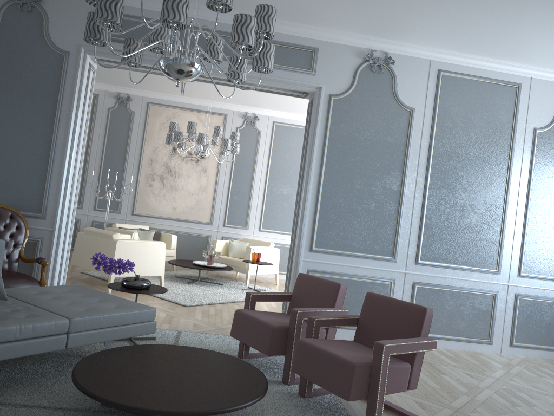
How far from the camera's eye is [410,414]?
2649 millimetres

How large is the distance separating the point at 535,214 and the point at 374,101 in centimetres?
191

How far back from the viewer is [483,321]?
452 centimetres

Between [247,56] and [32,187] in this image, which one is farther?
[32,187]

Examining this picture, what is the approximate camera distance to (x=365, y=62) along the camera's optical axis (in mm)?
4408

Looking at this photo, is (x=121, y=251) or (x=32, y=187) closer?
(x=32, y=187)

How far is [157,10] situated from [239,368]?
320 centimetres

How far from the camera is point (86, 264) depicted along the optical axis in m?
5.35

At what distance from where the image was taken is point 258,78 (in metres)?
4.31

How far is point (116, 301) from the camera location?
9.69 ft

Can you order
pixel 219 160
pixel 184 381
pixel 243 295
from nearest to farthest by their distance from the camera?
pixel 184 381 < pixel 243 295 < pixel 219 160

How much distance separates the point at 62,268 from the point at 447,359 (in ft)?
11.2

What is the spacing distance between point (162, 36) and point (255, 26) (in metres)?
0.86

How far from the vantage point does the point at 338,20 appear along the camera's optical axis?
13.5 feet

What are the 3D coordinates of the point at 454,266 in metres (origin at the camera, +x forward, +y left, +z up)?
(4.48, -1.65, -0.63)

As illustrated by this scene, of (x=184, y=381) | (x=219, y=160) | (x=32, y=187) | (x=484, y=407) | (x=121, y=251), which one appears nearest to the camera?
(x=184, y=381)

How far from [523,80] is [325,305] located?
3089 millimetres

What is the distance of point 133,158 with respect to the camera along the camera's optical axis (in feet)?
25.2

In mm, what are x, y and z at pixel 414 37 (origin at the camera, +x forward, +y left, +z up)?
(4254, -1221, 1434)

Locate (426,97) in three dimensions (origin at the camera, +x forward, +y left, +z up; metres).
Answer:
(4.50, -1.40, 0.95)

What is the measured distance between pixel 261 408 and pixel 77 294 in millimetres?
1384

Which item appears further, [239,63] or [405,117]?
[405,117]

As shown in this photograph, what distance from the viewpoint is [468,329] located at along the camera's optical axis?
4.50 metres
